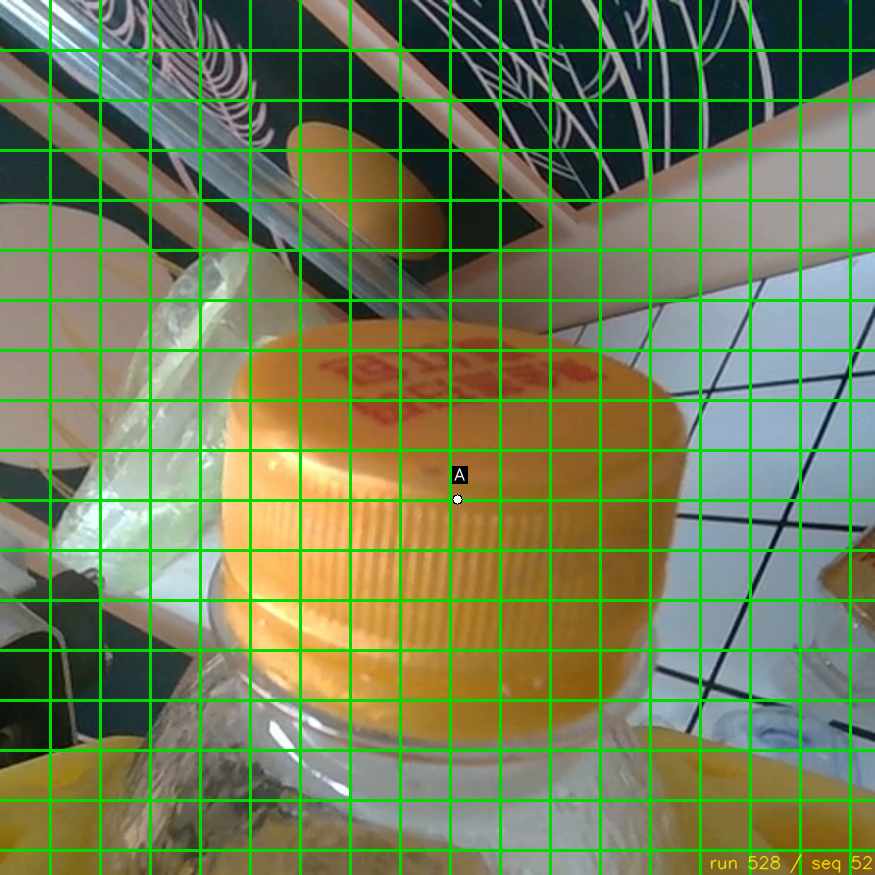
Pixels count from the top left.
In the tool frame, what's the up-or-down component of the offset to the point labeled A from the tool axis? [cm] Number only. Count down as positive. -4.6
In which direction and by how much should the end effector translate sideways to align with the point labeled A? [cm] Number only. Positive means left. -0.5
